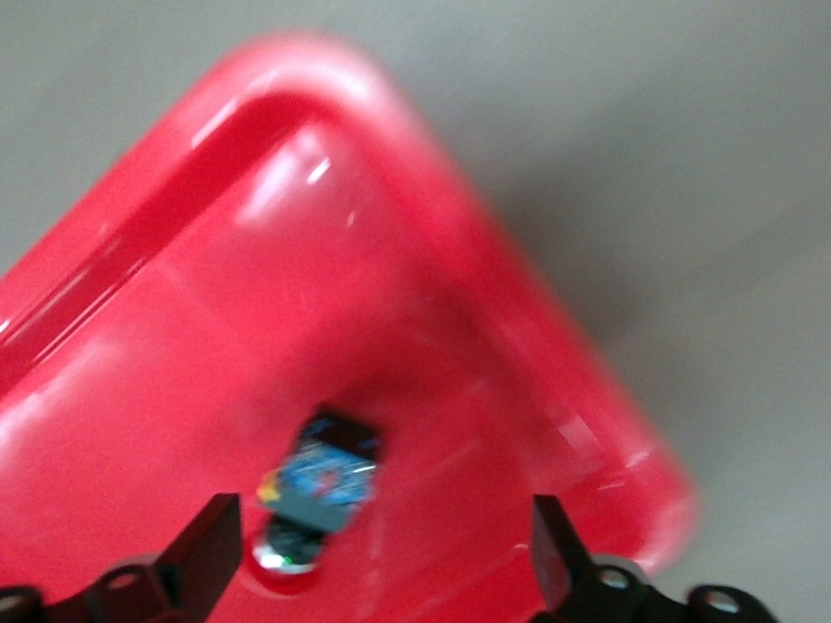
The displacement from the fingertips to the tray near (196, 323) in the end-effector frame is 0.086 m left, 0.055 m up and 0.057 m forward.
